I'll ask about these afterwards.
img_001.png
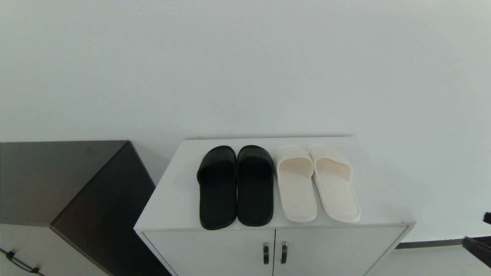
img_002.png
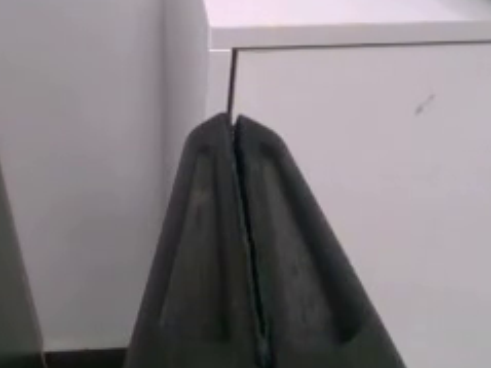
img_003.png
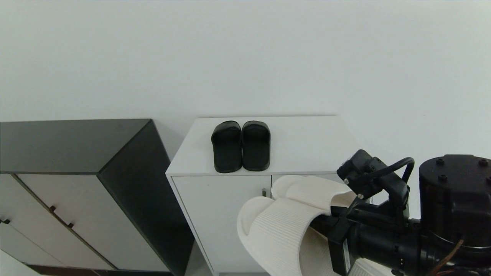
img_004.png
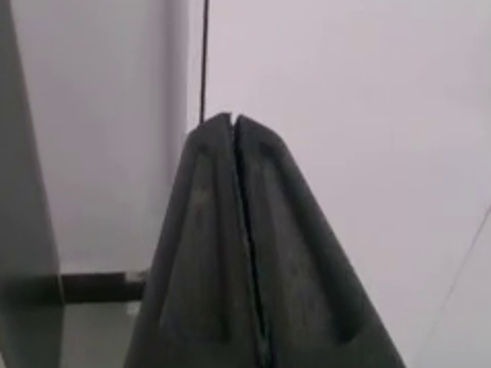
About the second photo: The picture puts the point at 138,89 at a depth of 0.590 m.
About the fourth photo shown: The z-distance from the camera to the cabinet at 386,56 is 0.415 m.
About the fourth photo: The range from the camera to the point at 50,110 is 0.716 m.
